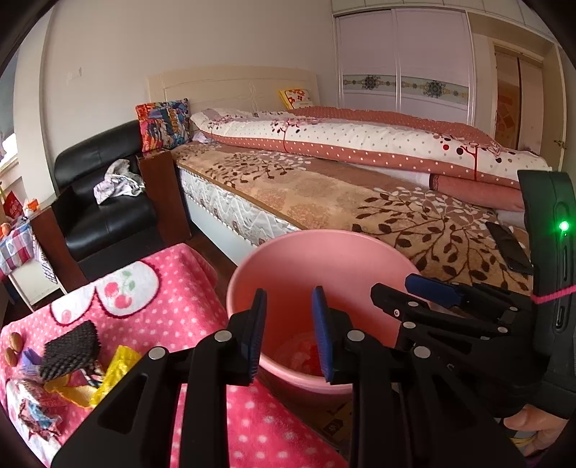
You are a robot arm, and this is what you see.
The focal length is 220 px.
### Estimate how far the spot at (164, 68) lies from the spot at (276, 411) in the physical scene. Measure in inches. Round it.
78 inches

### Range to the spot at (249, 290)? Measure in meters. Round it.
0.25 meters

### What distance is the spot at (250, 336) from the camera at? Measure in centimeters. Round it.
8 centimeters

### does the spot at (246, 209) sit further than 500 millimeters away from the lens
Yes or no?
yes

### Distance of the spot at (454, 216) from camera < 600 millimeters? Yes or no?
yes

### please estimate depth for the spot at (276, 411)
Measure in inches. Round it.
6 inches

